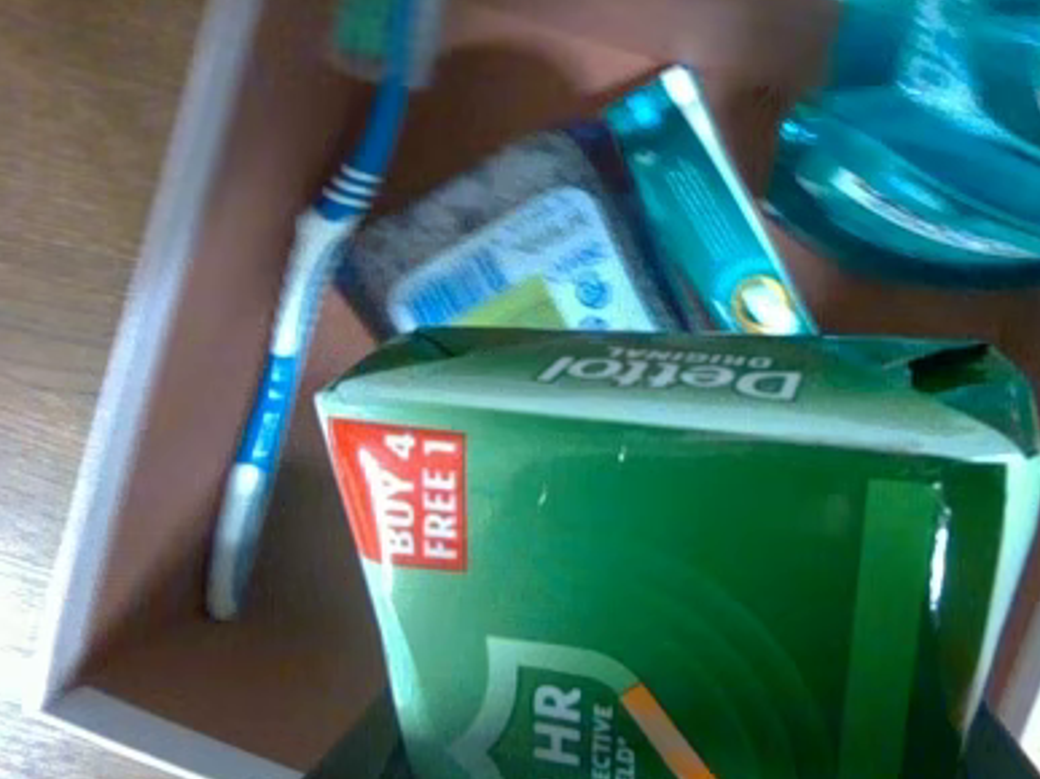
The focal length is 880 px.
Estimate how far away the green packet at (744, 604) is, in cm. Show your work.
Actual size ≈ 4.6 cm
Endpoints: (374, 604), (1006, 604)
Apparent size = 1006 - 374 = 632 px
Distance from the camera = focal length × actual size / apparent size = 880 × 4.6 / 632 = 6.4 cm
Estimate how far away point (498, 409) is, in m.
0.061
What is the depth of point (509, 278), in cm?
21.2
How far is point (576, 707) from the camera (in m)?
0.066
